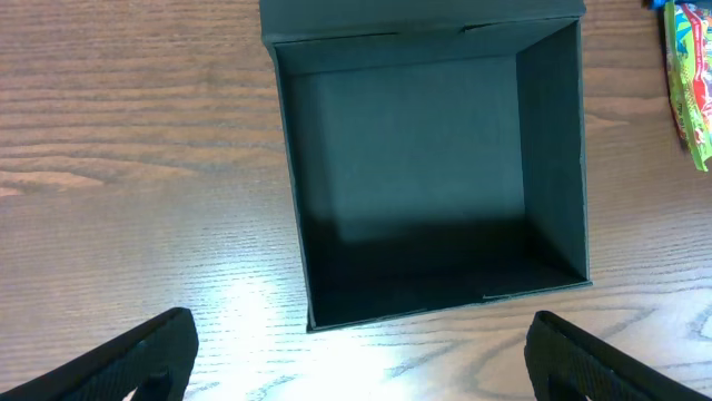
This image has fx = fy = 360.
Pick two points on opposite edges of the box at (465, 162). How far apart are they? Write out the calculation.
Physical size ≈ 21.4 cm
Endpoints: (290, 165), (584, 160)
Size in the image = √((584 - 290)² + (165 - 160)²) = 294 px
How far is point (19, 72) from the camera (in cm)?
26.8
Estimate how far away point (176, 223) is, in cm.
29.3
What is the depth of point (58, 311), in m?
0.292
